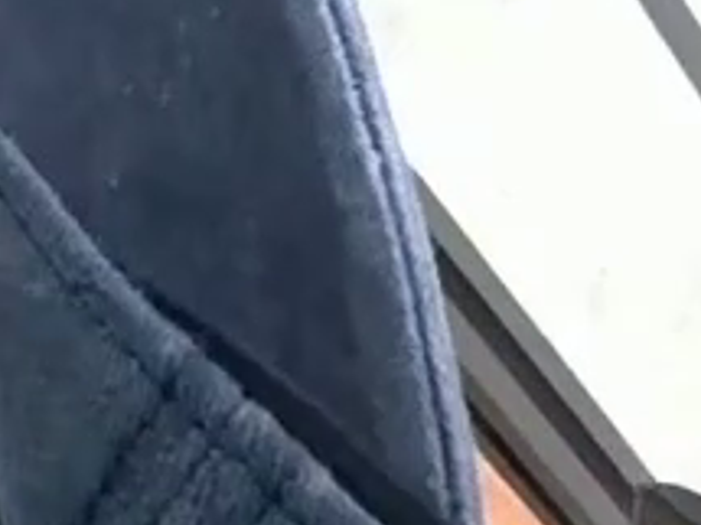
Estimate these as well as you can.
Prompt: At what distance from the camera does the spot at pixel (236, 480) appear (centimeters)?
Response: 7.9 cm.

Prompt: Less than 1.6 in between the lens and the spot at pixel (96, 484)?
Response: No.

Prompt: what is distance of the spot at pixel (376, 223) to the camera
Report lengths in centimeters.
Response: I'd estimate 10.2 cm.

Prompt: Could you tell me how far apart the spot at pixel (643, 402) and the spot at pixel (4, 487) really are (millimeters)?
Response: Straight line: 1570 mm.

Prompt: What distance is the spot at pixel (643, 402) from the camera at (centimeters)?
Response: 158.1 cm, roughly.

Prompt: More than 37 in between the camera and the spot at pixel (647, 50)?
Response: Yes.

